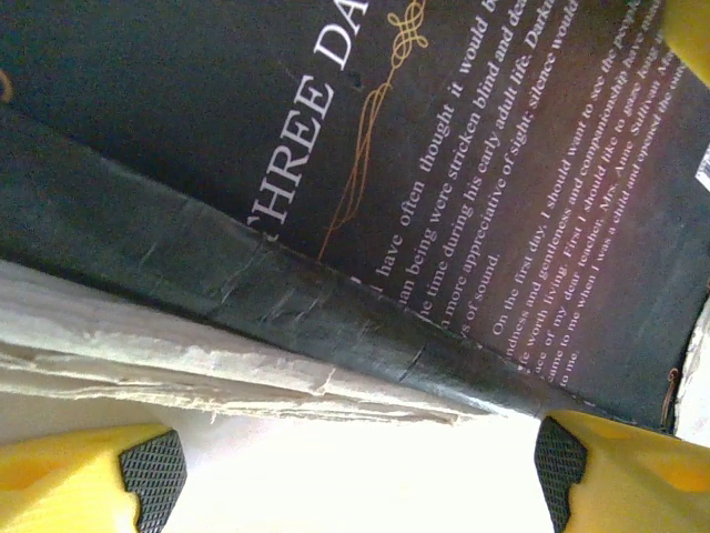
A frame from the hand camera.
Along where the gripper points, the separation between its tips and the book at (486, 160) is 0.022 metres.
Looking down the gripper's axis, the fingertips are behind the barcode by 0.054 metres.
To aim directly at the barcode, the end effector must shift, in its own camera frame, up.
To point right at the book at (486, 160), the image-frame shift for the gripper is up.
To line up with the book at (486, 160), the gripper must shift right.
